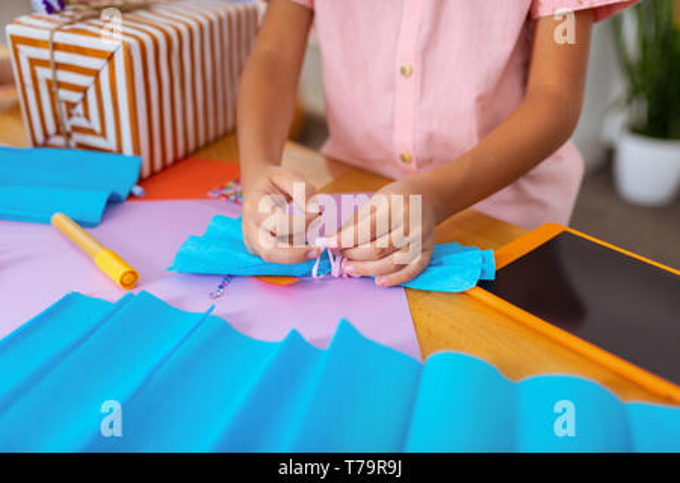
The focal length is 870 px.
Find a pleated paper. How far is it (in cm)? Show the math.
Pixel: (241, 261)
Opposite edges: (180, 249), (494, 270)
Size in pixels = √((494 - 180)² + (270 - 249)²) = 315 px
Physical size ≈ 26.8 cm
Distance from the camera = focal length · physical size / size in pixels = 870 · 26.8 / 315 = 74.0 cm
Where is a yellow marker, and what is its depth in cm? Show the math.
Pixel: (97, 252)
Opposite edges: (53, 215), (135, 284)
Size in pixels = √((135 - 53)² + (284 - 215)²) = 107 px
Physical size ≈ 9.0 cm
Distance from the camera = focal length · physical size / size in pixels = 870 · 9.0 / 107 = 73.2 cm
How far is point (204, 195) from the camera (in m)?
0.900
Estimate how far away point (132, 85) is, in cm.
87.9
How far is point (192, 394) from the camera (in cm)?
61.2
